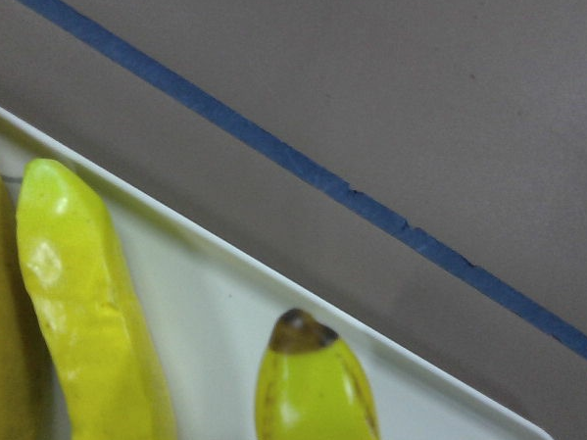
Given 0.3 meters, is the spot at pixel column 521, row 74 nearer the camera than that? yes
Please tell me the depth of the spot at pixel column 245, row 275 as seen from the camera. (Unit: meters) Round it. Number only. 0.19
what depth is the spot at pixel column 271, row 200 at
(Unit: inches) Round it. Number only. 8
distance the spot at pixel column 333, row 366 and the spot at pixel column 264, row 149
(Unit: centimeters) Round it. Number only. 10
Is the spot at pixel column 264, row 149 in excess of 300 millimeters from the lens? no
